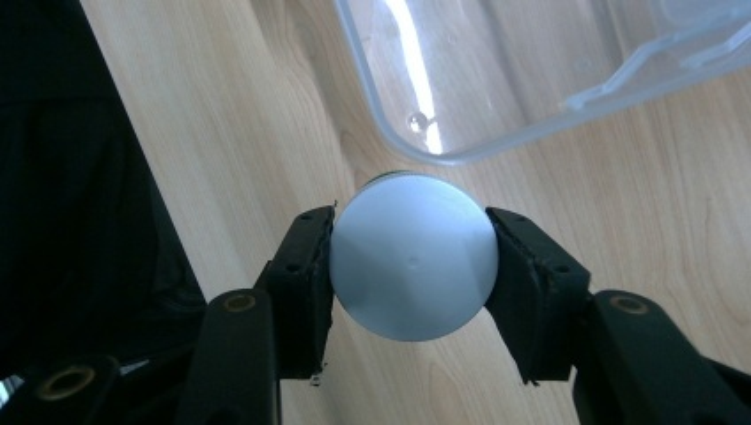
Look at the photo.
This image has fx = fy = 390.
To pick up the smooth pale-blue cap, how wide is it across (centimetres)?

roughly 3.8 cm

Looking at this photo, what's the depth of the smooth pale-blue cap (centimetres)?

roughly 8.8 cm

